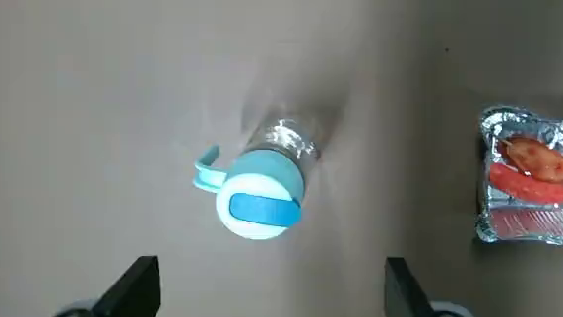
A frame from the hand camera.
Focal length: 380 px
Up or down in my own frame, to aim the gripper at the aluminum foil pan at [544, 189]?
down
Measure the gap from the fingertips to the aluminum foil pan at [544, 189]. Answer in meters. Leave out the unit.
0.432
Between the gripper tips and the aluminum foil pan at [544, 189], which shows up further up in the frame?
the aluminum foil pan at [544, 189]
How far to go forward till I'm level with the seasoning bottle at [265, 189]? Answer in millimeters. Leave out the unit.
127
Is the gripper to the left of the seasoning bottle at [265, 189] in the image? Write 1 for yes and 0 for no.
0
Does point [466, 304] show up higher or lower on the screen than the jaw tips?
lower
